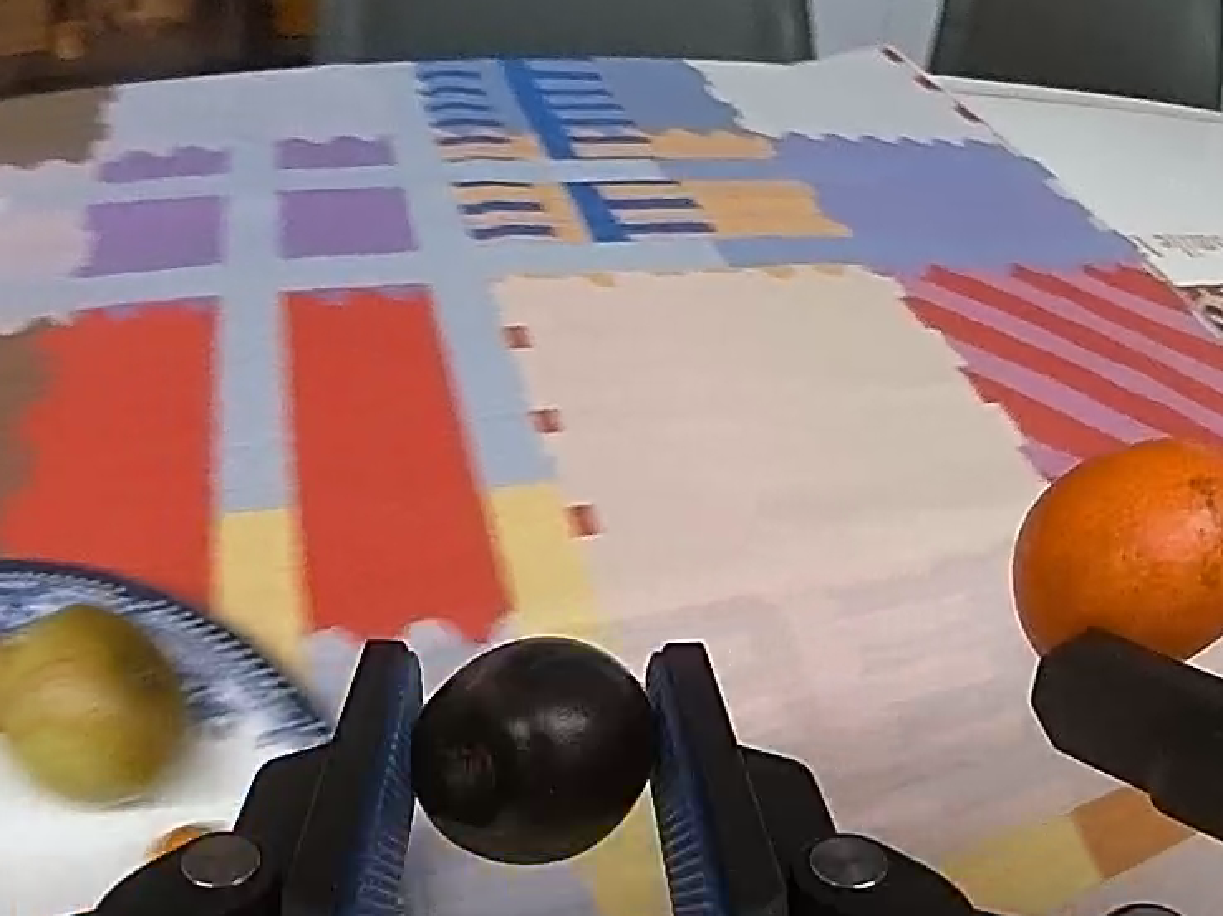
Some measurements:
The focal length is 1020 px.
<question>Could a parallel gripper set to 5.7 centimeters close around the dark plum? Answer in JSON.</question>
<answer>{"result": true}</answer>
